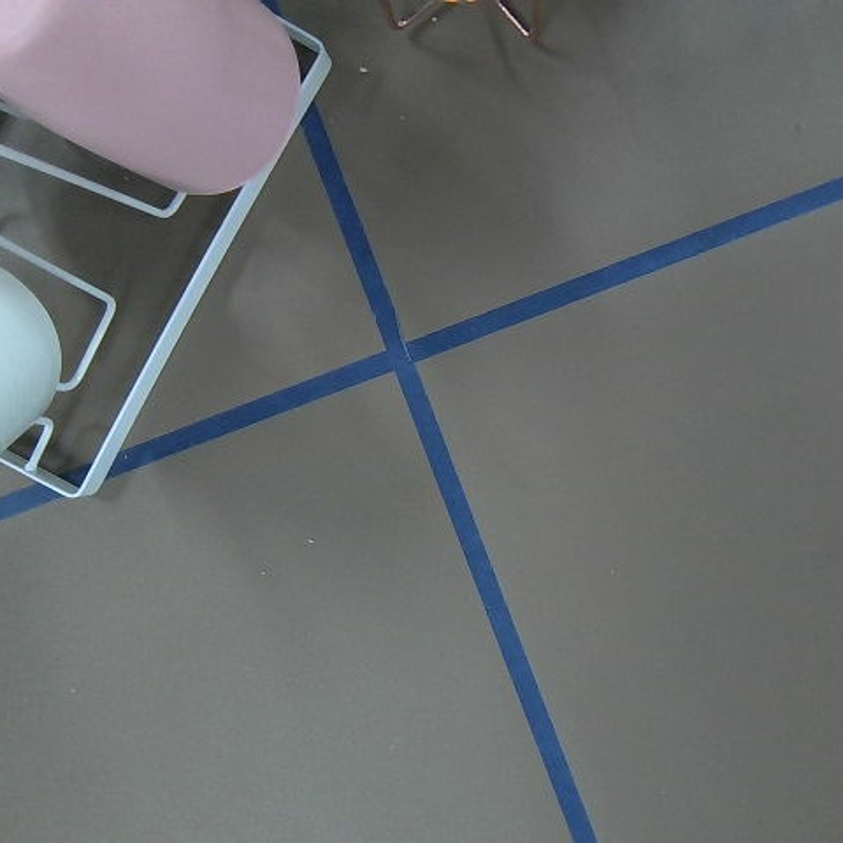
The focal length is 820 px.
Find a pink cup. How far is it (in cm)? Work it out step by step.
Position in the image: (178, 88)
Endpoints: (2, 96), (297, 96)
Size in the image = 297 - 2 = 295 px
Actual size ≈ 9.9 cm
Distance = focal length · actual size / size in the image = 820 · 9.9 / 295 = 27.5 cm
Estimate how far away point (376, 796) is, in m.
0.373
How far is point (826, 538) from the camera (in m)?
0.372
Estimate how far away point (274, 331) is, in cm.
37.2
